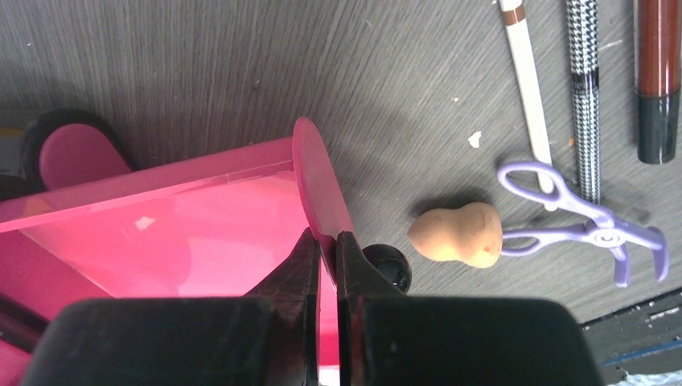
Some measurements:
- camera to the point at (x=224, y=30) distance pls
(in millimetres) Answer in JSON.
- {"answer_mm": 168}
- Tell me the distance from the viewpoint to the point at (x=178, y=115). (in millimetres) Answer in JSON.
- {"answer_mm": 211}
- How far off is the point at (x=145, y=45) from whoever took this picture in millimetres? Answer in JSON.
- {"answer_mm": 181}
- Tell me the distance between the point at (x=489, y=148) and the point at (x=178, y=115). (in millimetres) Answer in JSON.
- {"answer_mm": 182}
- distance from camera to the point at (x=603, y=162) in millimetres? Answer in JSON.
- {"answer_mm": 181}
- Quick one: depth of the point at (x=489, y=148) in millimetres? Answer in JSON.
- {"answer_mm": 187}
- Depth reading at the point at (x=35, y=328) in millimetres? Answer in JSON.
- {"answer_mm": 195}
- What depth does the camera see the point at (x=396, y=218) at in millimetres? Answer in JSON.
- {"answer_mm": 241}
